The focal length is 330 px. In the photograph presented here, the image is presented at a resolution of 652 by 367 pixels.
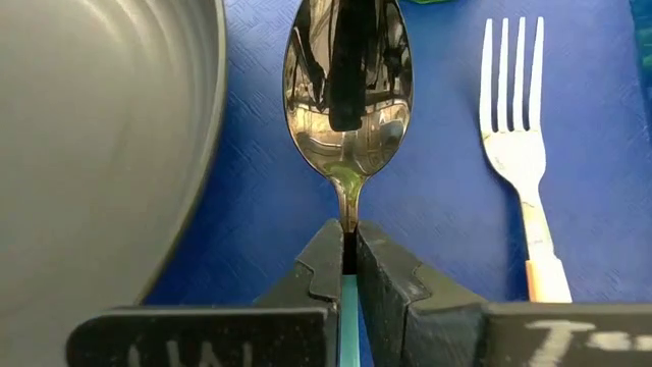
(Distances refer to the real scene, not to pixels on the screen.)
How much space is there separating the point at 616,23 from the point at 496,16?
0.051 meters

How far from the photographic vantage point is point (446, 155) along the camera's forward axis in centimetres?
14.0

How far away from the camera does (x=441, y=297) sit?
0.200ft

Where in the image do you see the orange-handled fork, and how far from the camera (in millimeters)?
[519, 124], 139 millimeters

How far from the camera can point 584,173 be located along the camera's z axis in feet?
0.434

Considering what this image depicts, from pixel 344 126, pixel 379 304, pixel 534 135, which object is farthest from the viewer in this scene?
pixel 534 135

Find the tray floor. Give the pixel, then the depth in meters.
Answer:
(428, 205), 0.136 meters

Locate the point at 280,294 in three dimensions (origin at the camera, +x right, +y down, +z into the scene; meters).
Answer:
(-0.008, 0.020, 0.061)

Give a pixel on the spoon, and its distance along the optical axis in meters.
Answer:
[346, 93], 0.106 meters

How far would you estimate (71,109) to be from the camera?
16.5 cm

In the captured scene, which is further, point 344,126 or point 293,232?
point 293,232

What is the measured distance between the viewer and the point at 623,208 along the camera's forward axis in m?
0.128

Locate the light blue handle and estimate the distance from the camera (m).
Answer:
(348, 316), 0.102 m

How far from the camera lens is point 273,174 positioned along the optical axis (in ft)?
0.481

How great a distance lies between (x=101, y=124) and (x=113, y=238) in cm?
5.8

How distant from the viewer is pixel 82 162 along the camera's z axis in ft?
0.518

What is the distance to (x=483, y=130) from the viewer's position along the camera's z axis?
139 mm

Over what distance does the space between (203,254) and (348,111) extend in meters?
0.087

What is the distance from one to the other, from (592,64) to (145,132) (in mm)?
205

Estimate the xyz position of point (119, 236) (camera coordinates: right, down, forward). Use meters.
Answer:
(-0.091, 0.023, 0.146)
